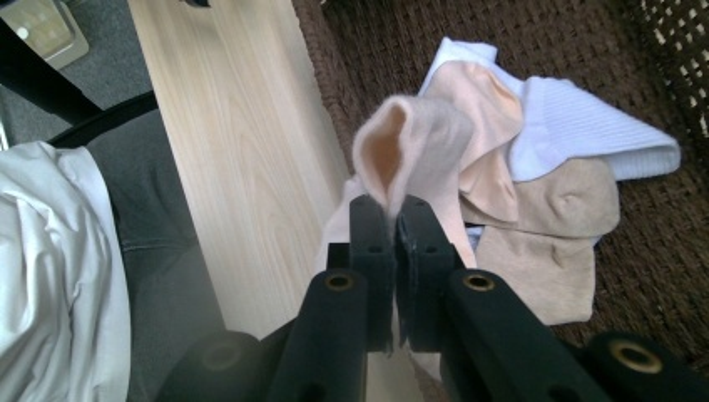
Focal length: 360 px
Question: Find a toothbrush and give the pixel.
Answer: The camera can't see the toothbrush from here.

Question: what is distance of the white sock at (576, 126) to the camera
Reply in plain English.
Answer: I'd say 26.9 cm.

